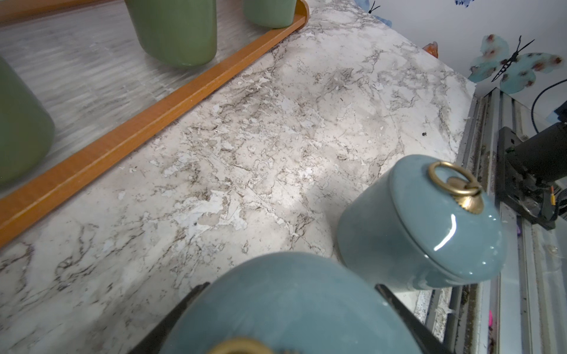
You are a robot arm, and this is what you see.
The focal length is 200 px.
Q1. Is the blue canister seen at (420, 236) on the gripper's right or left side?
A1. right

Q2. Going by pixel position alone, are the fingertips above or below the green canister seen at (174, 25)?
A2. below

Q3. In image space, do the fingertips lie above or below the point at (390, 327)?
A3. above

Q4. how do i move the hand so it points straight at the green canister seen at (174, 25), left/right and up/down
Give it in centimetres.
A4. left by 9.2cm, then up by 12.1cm

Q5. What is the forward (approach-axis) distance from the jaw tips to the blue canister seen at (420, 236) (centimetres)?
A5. 1.5cm

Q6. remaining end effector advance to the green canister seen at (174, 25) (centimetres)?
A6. 13.8cm

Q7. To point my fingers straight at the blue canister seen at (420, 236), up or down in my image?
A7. up

